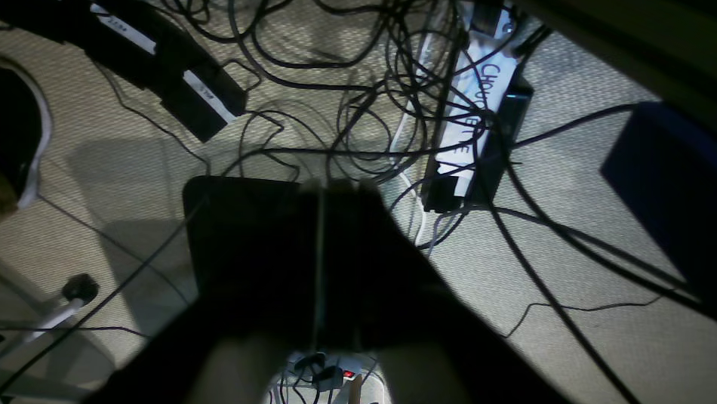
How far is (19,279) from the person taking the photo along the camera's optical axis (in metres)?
0.97

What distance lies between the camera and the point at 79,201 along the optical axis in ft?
2.72

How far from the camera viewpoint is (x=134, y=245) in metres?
0.88

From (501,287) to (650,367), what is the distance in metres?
0.50

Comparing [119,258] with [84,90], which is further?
[119,258]

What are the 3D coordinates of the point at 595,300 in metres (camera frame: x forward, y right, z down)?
(0.956, 0.545, 0.228)

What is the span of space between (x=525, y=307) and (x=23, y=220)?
115.9cm

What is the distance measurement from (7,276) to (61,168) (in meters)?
0.42

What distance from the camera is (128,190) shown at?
80.9 cm

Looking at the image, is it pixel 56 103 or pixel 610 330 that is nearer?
pixel 56 103

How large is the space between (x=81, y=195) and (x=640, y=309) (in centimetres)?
127.1

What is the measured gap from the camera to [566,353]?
104.0 cm

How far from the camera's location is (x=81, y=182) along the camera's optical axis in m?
0.81

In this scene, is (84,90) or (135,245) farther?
(135,245)

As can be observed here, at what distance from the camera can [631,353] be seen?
1.04 metres

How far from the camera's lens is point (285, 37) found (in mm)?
647

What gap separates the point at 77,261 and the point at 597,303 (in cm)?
121.8

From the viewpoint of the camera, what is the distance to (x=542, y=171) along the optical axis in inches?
30.90

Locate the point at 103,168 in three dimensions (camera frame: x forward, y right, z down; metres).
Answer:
(0.788, -0.504, -0.065)

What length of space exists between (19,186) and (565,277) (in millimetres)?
1125

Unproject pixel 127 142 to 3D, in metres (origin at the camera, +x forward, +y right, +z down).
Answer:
(0.756, -0.433, -0.111)
